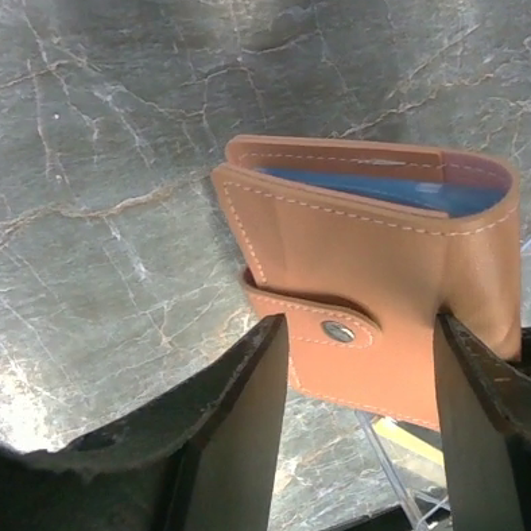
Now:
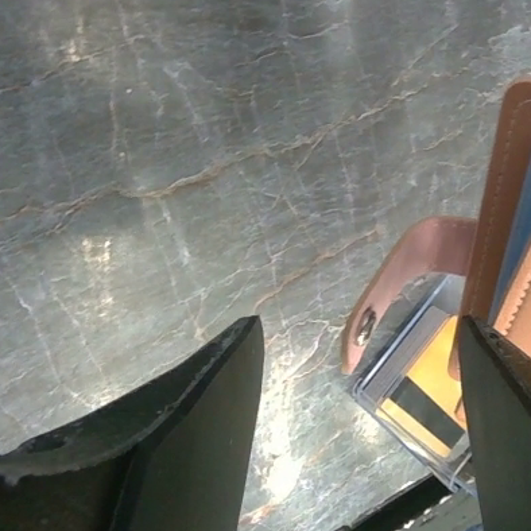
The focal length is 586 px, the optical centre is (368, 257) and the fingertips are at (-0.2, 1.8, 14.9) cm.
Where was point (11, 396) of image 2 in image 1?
out of view
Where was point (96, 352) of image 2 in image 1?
[56, 353]
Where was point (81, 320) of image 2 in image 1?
[36, 325]
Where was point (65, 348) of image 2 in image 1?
[23, 348]
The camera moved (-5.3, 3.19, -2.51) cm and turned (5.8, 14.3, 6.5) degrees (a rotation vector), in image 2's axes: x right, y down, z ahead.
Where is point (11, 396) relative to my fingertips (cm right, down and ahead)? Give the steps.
Same point in image 1: out of view, so can't triangulate
Depth ≈ 16.1 cm
Right of the camera = (x − centre x) × depth / focal length = (11 − 368) × 16.1 / 586 = -9.8 cm
Down from the camera = (y − centre y) × depth / focal length = (396 − 257) × 16.1 / 586 = 3.8 cm
From the fingertips = (right, down, depth) − fingertips = (-9.8, 3.8, 16.1) − (-0.2, 1.8, 14.9) = (-9.6, 2.0, 1.2) cm
Would closing now pinch that exact spot? no
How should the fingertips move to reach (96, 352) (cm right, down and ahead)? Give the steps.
Same point in image 1: (56, 353)
Lens distortion: small
Without the rotation = (56, 353) rotated by (-5.8, -14.3, -6.5) degrees = (-158, 493)
Disparity in x = -158 − 96 = -254 px
Pixels from centre = -158 − 368 = -526 px
Depth = (focal length × move right − pixels from centre × move ahead) / disparity = (586 × (-5.3) − (-526) × (-2.51)) / (-254) = (-3105.8 − 1320.26) / (-254) = -4426.06 / (-254) = 17.4 cm
Right of the camera = (x − centre x) × depth / focal length = (96 − 368) × 17.4 / 586 = -8.1 cm
Down from the camera = (y − centre y) × depth / focal length = (352 − 257) × 17.4 / 586 = 2.8 cm
From the fingertips = (right, down, depth) − fingertips = (-8.1, 2.8, 17.4) − (-0.2, 1.8, 14.9) = (-7.9, 1.0, 2.5) cm
Would closing now pinch that exact spot? no
